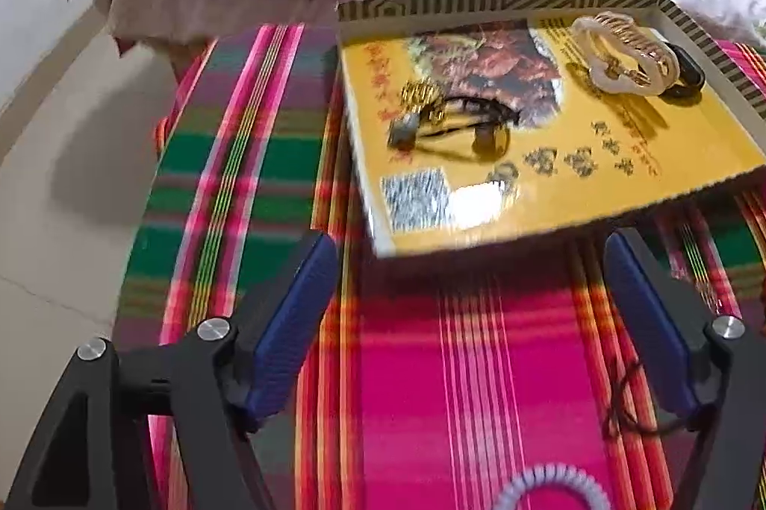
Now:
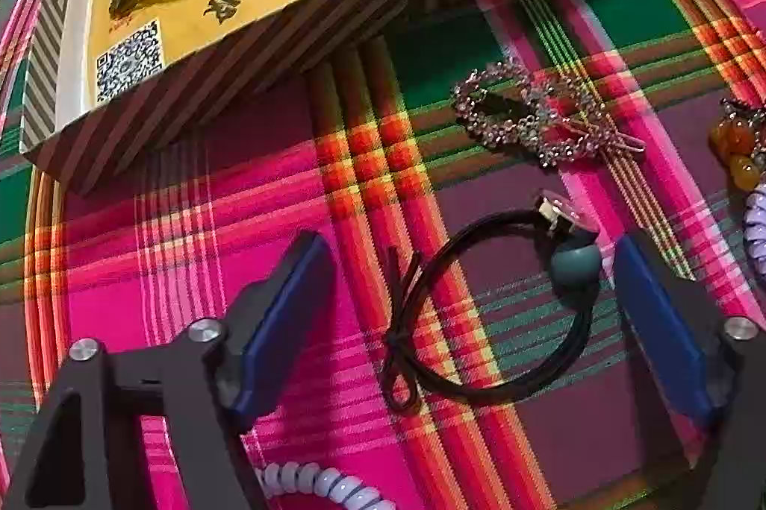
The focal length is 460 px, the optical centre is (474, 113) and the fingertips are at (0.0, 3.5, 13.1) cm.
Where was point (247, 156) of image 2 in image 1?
[524, 289]
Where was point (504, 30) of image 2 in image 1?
[670, 247]
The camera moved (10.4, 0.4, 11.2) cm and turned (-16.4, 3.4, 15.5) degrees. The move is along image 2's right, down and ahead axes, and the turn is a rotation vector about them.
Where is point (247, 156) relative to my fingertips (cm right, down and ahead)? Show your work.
Match in image 1: (524, 289)
Lens distortion: too large to triangulate
Estimated depth ≈ 13.6 cm
Right of the camera ≈ -7.4 cm
Down from the camera ≈ 1.4 cm
Offset = (right, down, depth) - fingertips = (-7.4, 1.4, 13.6) - (0.0, 3.5, 13.1) = (-7.4, -2.1, 0.5) cm
Between the fingers? no
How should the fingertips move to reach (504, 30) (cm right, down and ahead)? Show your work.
Match in image 1: (670, 247)
Lens distortion: too large to triangulate
Estimated depth ≈ 16.3 cm
Right of the camera = (x - centre x) · depth / focal length = (504 - 474) · 16.3 / 460 = 1.1 cm
Down from the camera = (y - centre y) · depth / focal length = (30 - 113) · 16.3 / 460 = -2.9 cm
Offset = (right, down, depth) - fingertips = (1.1, -2.9, 16.3) - (0.0, 3.5, 13.1) = (1.1, -6.4, 3.2) cm
Between the fingers? no
